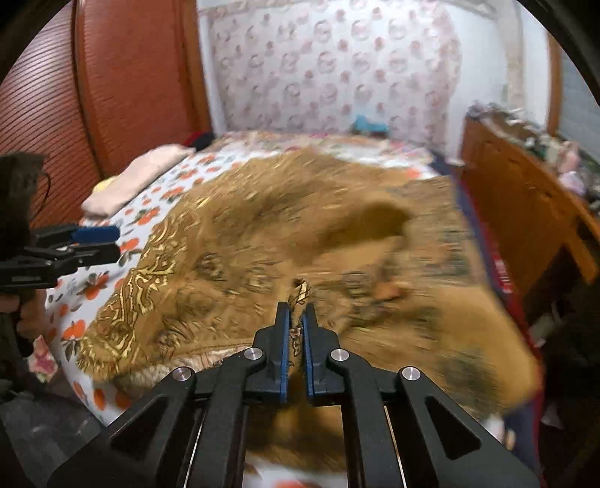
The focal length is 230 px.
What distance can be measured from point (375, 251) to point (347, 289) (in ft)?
0.186

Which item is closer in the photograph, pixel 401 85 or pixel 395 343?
pixel 395 343

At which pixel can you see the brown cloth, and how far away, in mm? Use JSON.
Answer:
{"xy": [263, 233], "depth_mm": 203}

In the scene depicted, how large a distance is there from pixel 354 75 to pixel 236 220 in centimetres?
205.9

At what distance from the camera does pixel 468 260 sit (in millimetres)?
168

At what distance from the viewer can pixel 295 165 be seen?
29.0 cm

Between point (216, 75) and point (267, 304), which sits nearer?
point (267, 304)

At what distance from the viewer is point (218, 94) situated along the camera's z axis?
1.900 meters

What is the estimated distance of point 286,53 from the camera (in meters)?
1.501

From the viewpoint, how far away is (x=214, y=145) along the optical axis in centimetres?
127.3

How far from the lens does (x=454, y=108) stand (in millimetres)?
1390

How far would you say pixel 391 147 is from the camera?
1.201 m

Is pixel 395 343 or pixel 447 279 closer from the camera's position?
pixel 395 343

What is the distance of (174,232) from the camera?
169mm

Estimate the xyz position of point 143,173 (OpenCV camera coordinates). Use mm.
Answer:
(-315, -158, 392)

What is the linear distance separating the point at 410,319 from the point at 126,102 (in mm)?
1279

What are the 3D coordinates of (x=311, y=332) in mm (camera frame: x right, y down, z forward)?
(7, 35, 92)

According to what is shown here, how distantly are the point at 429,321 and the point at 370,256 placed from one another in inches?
3.14
